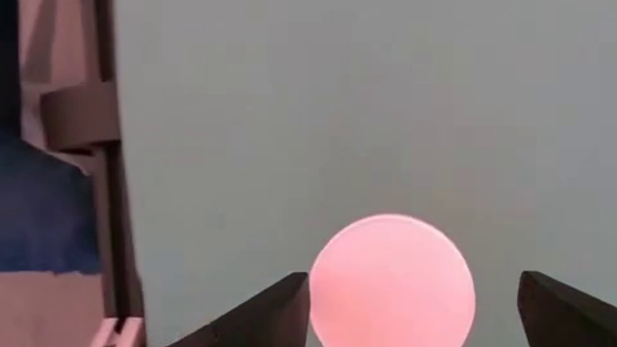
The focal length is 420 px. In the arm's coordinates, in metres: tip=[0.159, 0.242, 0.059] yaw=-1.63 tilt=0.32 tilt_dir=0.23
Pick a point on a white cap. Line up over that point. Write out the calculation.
White cap: at (393, 298)
Spot straight below the gripper: (413, 286)
Gap right in the image ≈ -0.005 m
Gap up in the image ≈ -0.002 m
Image right, in the arm's axes = (cos(yaw), sin(yaw)) = (cos(-1.63), sin(-1.63)) = (-0.059, -0.998)
Image up, in the arm's axes = (-sin(yaw), cos(yaw)) = (0.998, -0.059)
Move = gap right × image right + gap up × image up = -0.005 × (-0.059, -0.998) + (-0.002) × (0.998, -0.059) = (-0.002, 0.005) m
Target = tip + move = (0.159, 0.242) + (-0.002, 0.005) = (0.157, 0.247) m
Length of the move = √((-0.002)² + 0.005²) = 0.005 m
Lined up before moving (within 0.02 m)? 0.005 < 0.02, so yes
